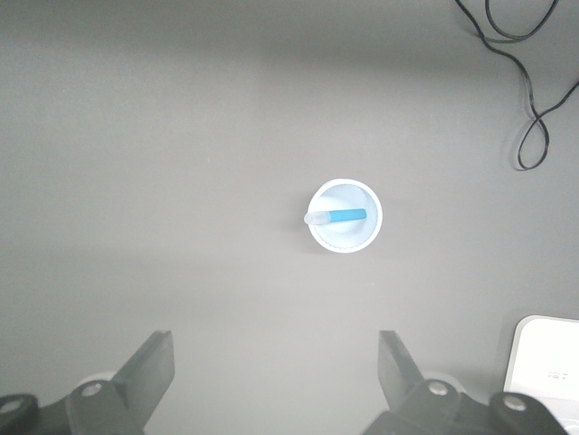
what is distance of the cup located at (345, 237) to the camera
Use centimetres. 48.1 centimeters
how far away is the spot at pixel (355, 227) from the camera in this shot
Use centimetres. 50.5 centimeters
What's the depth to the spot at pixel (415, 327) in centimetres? 53.9 centimeters
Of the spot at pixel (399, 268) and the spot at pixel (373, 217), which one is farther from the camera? The spot at pixel (399, 268)
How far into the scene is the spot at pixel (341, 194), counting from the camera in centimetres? 50.7 centimeters
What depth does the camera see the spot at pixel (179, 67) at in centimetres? 50.5 centimeters
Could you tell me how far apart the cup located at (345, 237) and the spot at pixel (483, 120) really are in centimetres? 25.9 centimeters
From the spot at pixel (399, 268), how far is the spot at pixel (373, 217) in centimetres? 12.6 centimeters
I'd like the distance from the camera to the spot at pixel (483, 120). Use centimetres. 49.4 centimeters
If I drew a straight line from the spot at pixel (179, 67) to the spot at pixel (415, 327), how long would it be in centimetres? 52.6 centimeters
